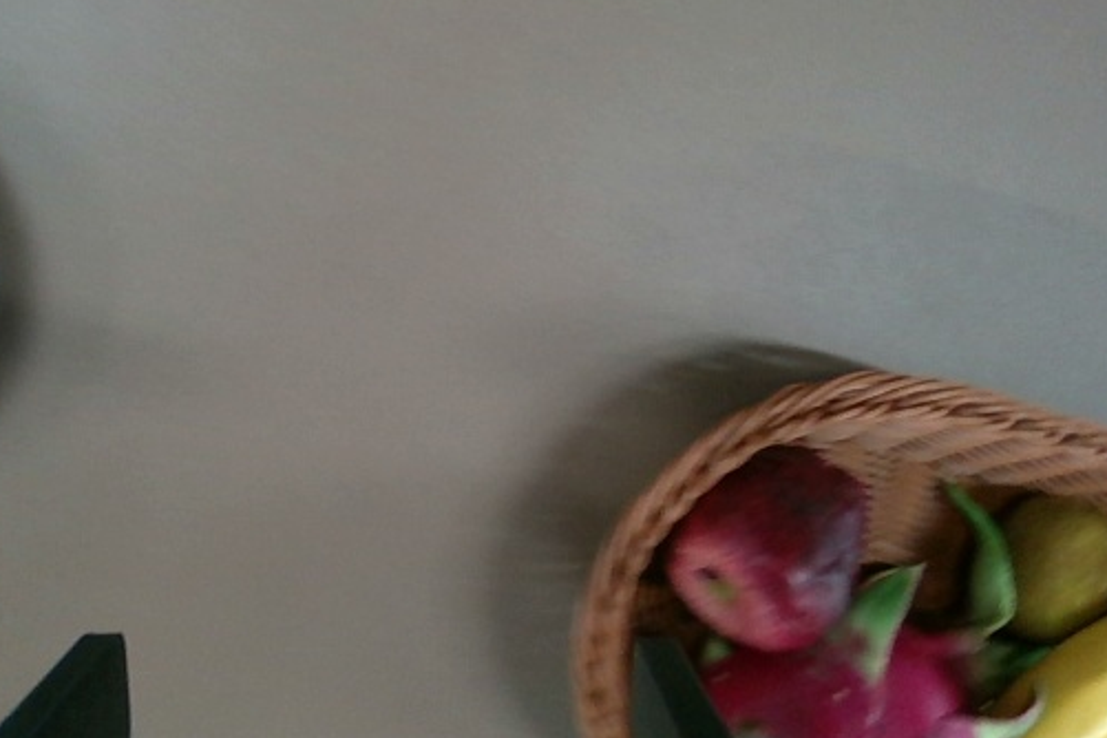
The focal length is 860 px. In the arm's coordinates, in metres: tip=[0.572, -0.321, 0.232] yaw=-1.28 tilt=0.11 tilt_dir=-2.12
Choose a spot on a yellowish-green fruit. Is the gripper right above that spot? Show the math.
Yellowish-green fruit: pixel (1068, 564)
Spot straight below the gripper: (373, 412)
Error right in the image ≈ 0.304 m
Error up in the image ≈ -0.068 m
Image right, in the arm's axes = (cos(yaw), sin(yaw)) = (cos(-1.28), sin(-1.28)) = (0.287, -0.958)
Image up, in the arm's axes = (-sin(yaw), cos(yaw)) = (0.958, 0.287)
Move = error right * image right + error up * image up = 0.304 * (0.287, -0.958) + (-0.068) * (0.958, 0.287) = (0.022, -0.311) m
New position = tip + move = (0.572, -0.321) + (0.022, -0.311) = (0.594, -0.632) m
Distance to move = sqrt(0.022^2 + (-0.311)^2) = 0.312 m
Lined up (within 0.02 m)? 0.312 >= 0.02, so no
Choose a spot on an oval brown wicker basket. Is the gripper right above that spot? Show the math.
Oval brown wicker basket: pixel (825, 416)
Spot straight below the gripper: (373, 412)
Error right in the image ≈ 0.180 m
Error up in the image ≈ 0.007 m
Image right, in the arm's axes = (cos(yaw), sin(yaw)) = (cos(-1.28), sin(-1.28)) = (0.287, -0.958)
Image up, in the arm's axes = (-sin(yaw), cos(yaw)) = (0.958, 0.287)
Move = error right * image right + error up * image up = 0.180 * (0.287, -0.958) + 0.007 * (0.958, 0.287) = (0.058, -0.170) m
New position = tip + move = (0.572, -0.321) + (0.058, -0.170) = (0.630, -0.491) m
Distance to move = sqrt(0.058^2 + (-0.170)^2) = 0.180 m
Lined up (within 0.02 m)? 0.180 >= 0.02, so no
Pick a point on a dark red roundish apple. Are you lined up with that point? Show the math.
Dark red roundish apple: pixel (763, 549)
Spot straight below the gripper: (373, 412)
Error right in the image ≈ 0.149 m
Error up in the image ≈ -0.042 m
Image right, in the arm's axes = (cos(yaw), sin(yaw)) = (cos(-1.28), sin(-1.28)) = (0.287, -0.958)
Image up, in the arm's axes = (-sin(yaw), cos(yaw)) = (0.958, 0.287)
Move = error right * image right + error up * image up = 0.149 * (0.287, -0.958) + (-0.042) * (0.958, 0.287) = (0.003, -0.155) m
New position = tip + move = (0.572, -0.321) + (0.003, -0.155) = (0.575, -0.476) m
Distance to move = sqrt(0.003^2 + (-0.155)^2) = 0.155 m
Lined up (within 0.02 m)? 0.155 >= 0.02, so no
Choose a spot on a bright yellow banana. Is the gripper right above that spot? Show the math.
Bright yellow banana: pixel (1083, 734)
Spot straight below the gripper: (373, 412)
Error right in the image ≈ 0.291 m
Error up in the image ≈ -0.130 m
Image right, in the arm's axes = (cos(yaw), sin(yaw)) = (cos(-1.28), sin(-1.28)) = (0.287, -0.958)
Image up, in the arm's axes = (-sin(yaw), cos(yaw)) = (0.958, 0.287)
Move = error right * image right + error up * image up = 0.291 * (0.287, -0.958) + (-0.130) * (0.958, 0.287) = (-0.041, -0.316) m
New position = tip + move = (0.572, -0.321) + (-0.041, -0.316) = (0.531, -0.637) m
Distance to move = sqrt((-0.041)^2 + (-0.316)^2) = 0.319 m
Lined up (within 0.02 m)? 0.319 >= 0.02, so no
